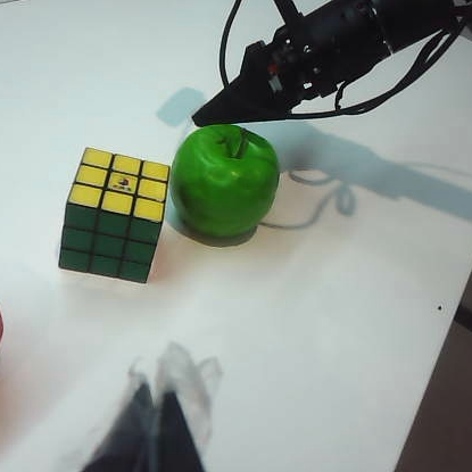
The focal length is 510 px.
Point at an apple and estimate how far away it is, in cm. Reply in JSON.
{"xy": [225, 173], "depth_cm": 34.7}
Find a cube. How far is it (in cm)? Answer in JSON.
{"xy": [117, 198], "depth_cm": 30.7}
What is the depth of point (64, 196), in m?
0.38
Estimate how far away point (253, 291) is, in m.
0.36
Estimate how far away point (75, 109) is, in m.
0.47
